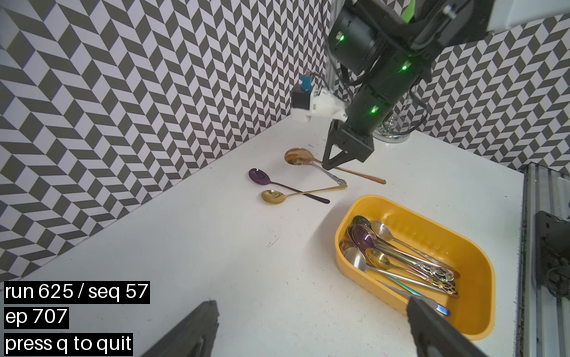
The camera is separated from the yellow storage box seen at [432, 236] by 14.8 inches.
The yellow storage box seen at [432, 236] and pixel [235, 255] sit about 14.8 inches from each other.
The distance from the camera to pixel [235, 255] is 15.2 inches.
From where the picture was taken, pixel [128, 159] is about 16.2 inches away.
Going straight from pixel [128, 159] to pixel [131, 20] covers 9.2 inches.
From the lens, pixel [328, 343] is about 11.9 inches away.
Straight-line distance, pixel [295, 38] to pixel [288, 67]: 2.9 inches.
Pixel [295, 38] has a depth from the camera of 24.1 inches.
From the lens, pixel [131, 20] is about 13.0 inches away.
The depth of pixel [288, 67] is 25.1 inches.
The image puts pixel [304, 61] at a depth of 27.0 inches.
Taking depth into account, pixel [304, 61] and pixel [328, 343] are 28.9 inches apart.
